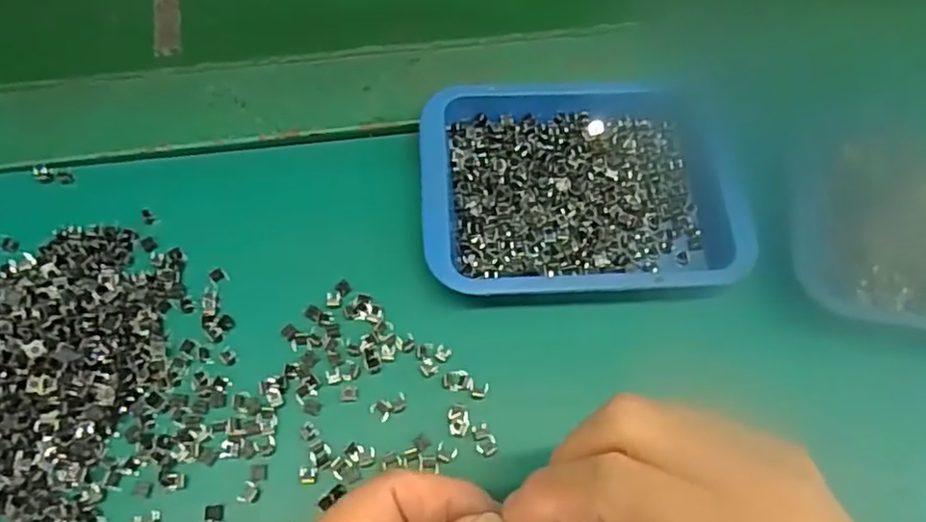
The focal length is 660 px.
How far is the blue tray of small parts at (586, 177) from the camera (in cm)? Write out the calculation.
Opposite edges: (420, 201), (746, 194)
Physical span ≈ 16.5 cm
Span in pixels = √((746 - 420)² + (201 - 194)²) = 326 px
Distance from the camera = focal length × physical span / span in pixels = 660 × 16.5 / 326 = 33.4 cm
